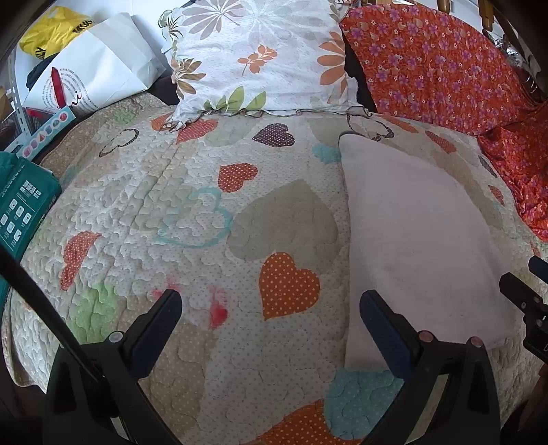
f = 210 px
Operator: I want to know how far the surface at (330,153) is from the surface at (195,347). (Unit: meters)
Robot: 0.304 metres
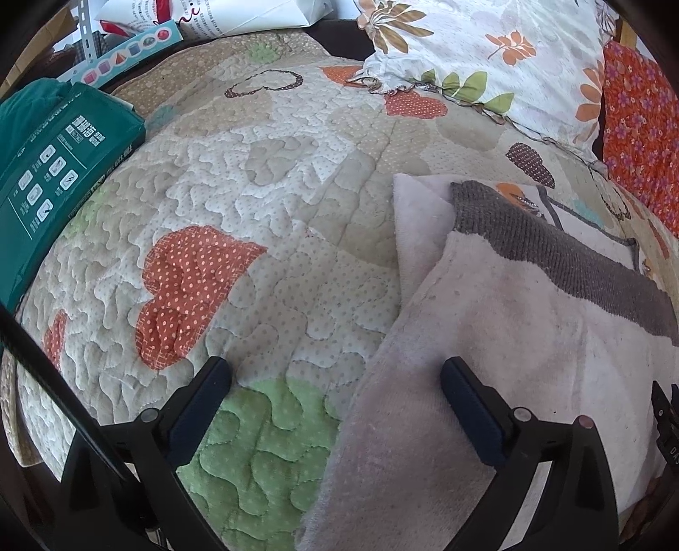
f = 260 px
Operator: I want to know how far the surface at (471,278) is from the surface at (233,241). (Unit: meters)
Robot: 0.138 metres
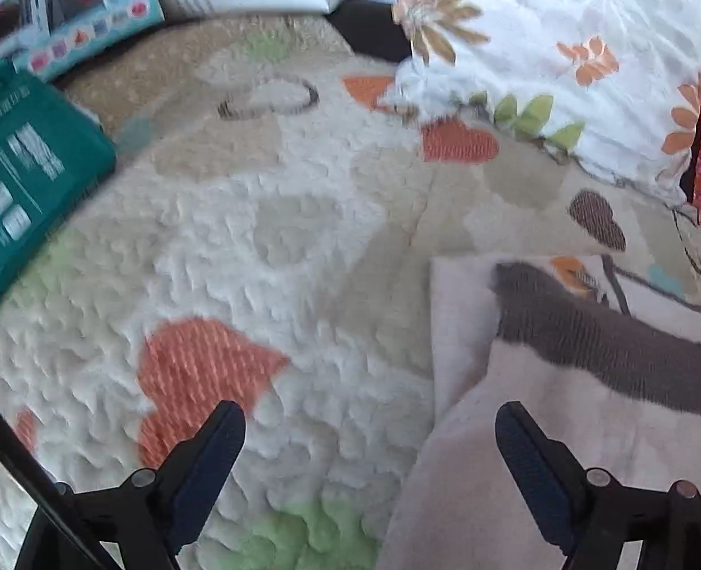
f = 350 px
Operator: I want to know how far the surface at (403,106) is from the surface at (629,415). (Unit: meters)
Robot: 0.332 metres
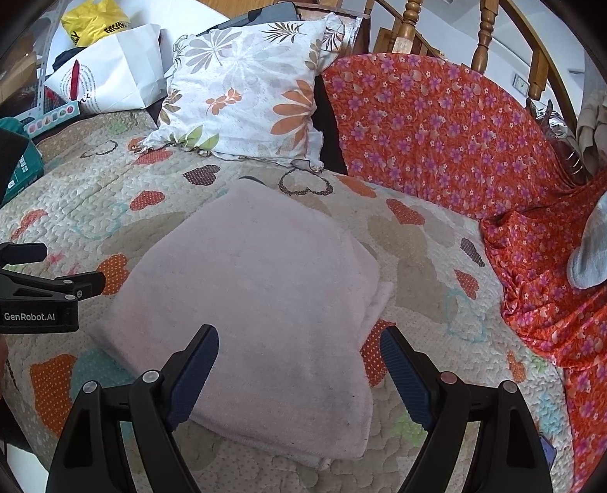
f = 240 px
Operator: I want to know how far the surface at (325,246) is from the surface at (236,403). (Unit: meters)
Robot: 0.175 metres
